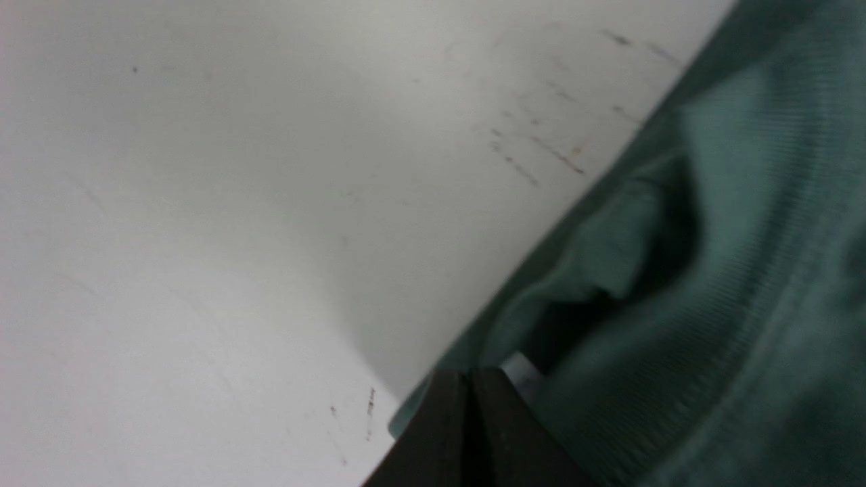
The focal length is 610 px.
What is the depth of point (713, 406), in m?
0.13
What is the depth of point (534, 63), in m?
0.16
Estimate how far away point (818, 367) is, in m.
0.13
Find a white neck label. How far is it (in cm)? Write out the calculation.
Position in the image: (525, 368)
Edges: (508, 357), (536, 392)
Size in pixels = √((536 - 508)² + (392 - 357)²) = 45 px
Physical size ≈ 1.1 cm
Depth = focal length × physical size / size in pixels = 610 × 1.1 / 45 = 14.9 cm
